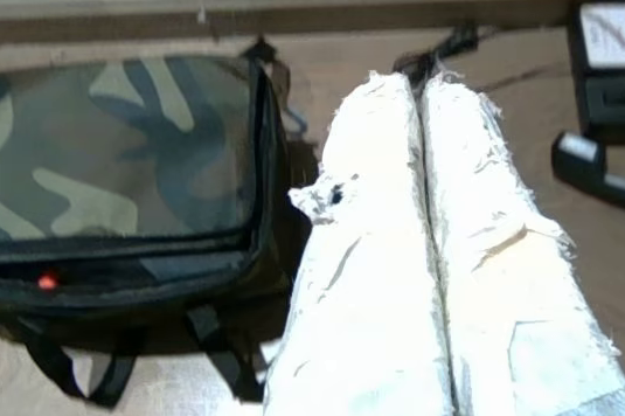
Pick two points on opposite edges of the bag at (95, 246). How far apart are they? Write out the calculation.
Real span ≈ 32.9 cm
Endpoints: (86, 64), (103, 406)
Span in the image = √((103 − 86)² + (406 − 64)²) = 342 px
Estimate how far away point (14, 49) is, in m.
0.932
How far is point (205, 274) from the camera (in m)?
0.627
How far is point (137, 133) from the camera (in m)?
0.666
